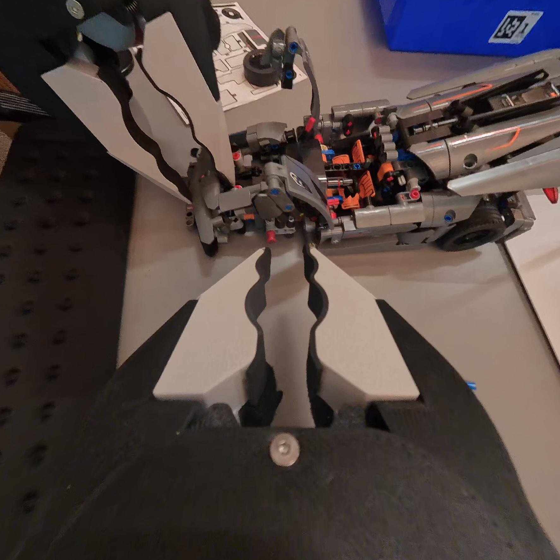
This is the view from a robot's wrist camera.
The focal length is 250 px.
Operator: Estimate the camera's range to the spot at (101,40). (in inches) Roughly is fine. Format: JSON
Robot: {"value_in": 5}
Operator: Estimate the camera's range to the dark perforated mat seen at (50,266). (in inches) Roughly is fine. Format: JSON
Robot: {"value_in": 7}
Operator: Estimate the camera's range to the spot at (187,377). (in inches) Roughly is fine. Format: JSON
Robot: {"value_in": 3}
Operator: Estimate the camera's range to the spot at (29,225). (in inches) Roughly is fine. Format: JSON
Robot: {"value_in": 8}
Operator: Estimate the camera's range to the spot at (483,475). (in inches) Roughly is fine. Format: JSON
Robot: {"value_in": 2}
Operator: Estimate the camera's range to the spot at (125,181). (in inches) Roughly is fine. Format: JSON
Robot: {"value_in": 9}
